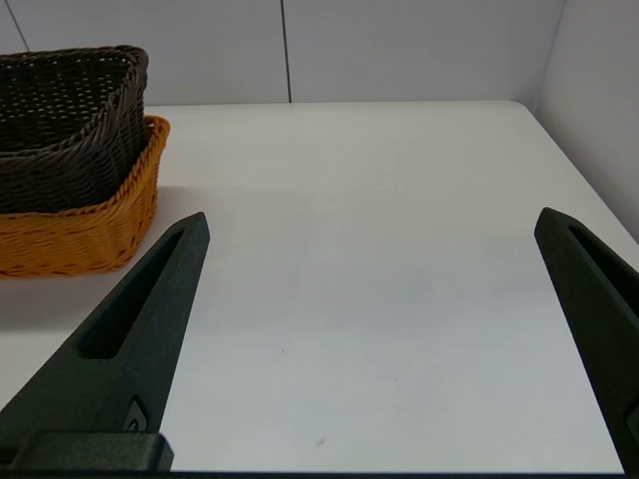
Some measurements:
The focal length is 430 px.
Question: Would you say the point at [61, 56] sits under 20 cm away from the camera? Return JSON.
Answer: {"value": false}

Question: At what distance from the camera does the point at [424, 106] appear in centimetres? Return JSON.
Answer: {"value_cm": 67.7}

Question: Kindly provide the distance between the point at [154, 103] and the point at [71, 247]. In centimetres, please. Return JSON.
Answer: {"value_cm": 43.9}

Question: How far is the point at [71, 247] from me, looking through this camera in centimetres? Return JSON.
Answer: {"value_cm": 37.3}

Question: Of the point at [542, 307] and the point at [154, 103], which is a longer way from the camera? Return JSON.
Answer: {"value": "point at [154, 103]"}

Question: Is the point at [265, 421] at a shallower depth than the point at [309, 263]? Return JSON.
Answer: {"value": true}

